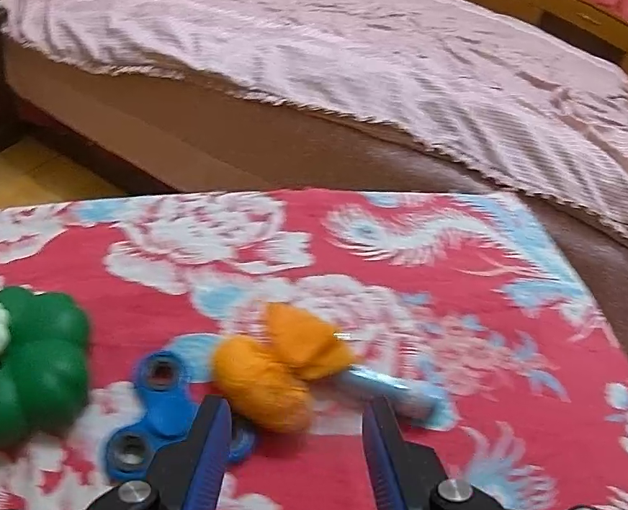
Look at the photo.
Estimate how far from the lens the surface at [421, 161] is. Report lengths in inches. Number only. 26.3
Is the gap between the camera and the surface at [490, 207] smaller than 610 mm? yes
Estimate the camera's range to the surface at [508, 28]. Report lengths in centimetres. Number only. 149.4
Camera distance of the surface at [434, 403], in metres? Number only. 0.209
